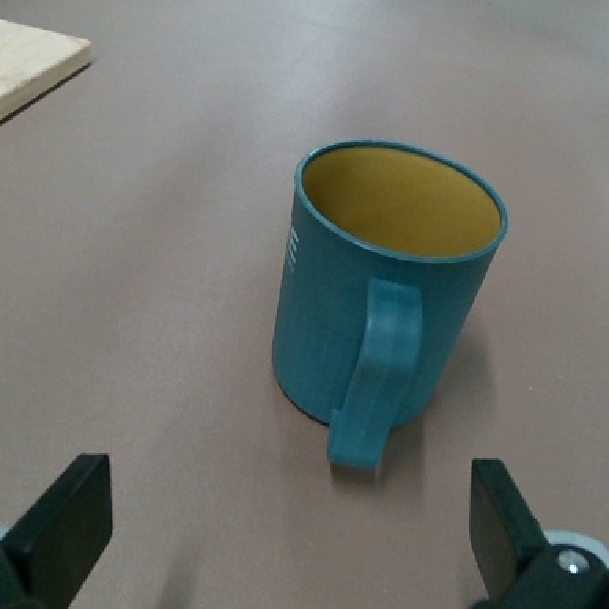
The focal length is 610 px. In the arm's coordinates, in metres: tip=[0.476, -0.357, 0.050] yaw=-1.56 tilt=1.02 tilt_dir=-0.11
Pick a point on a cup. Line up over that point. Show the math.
Cup: at (398, 230)
Going straight down, the gripper lands at: (271, 566)
Error right in the picture ≈ 0.043 m
Error up in the picture ≈ 0.124 m
Picture right, in the arm's axes = (cos(yaw), sin(yaw)) = (cos(-1.56), sin(-1.56)) = (0.011, -1.000)
Picture up, in the arm's axes = (-sin(yaw), cos(yaw)) = (1.000, 0.011)
Move = error right · picture right + error up · picture up = 0.043 · (0.011, -1.000) + 0.124 · (1.000, 0.011) = (0.124, -0.042) m
Goal = tip + move = (0.476, -0.357) + (0.124, -0.042) = (0.600, -0.399) m
Length of the move = √(0.124² + (-0.042)²) = 0.131 m
Lined up already (within 0.02 m)? 0.131 ≥ 0.02, so no
